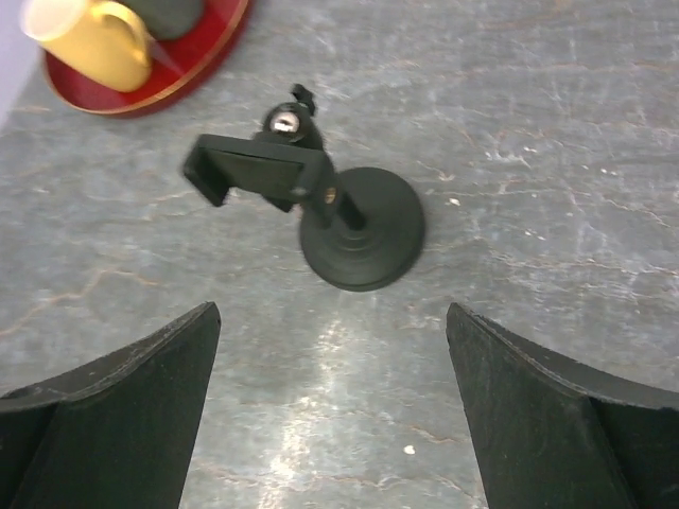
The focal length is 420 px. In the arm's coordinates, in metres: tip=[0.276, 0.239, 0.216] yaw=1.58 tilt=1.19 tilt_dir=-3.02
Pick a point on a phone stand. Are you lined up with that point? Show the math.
Phone stand: at (362, 227)
Going straight down, the gripper lands at: (405, 353)
Offset right in the image ~ -0.026 m
Offset up in the image ~ 0.102 m
Image right, in the arm's axes = (cos(yaw), sin(yaw)) = (cos(1.58), sin(1.58)) = (-0.009, 1.000)
Image up, in the arm's axes = (-sin(yaw), cos(yaw)) = (-1.000, -0.009)
Move = offset right * image right + offset up * image up = -0.026 * (-0.009, 1.000) + 0.102 * (-1.000, -0.009) = (-0.102, -0.027) m
New position = tip + move = (0.276, 0.239) + (-0.102, -0.027) = (0.174, 0.212) m
Distance to move = sqrt((-0.102)**2 + (-0.027)**2) = 0.106 m
Lined up (within 0.02 m)? 0.106 >= 0.02, so no
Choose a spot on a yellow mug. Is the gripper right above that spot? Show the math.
Yellow mug: at (98, 37)
Going straight down, the gripper lands at: (405, 353)
Offset right in the image ~ -0.280 m
Offset up in the image ~ 0.317 m
Image right, in the arm's axes = (cos(yaw), sin(yaw)) = (cos(1.58), sin(1.58)) = (-0.009, 1.000)
Image up, in the arm's axes = (-sin(yaw), cos(yaw)) = (-1.000, -0.009)
Move = offset right * image right + offset up * image up = -0.280 * (-0.009, 1.000) + 0.317 * (-1.000, -0.009) = (-0.314, -0.283) m
New position = tip + move = (0.276, 0.239) + (-0.314, -0.283) = (-0.038, -0.044) m
Distance to move = sqrt((-0.314)**2 + (-0.283)**2) = 0.423 m
Lined up (within 0.02 m)? 0.423 >= 0.02, so no
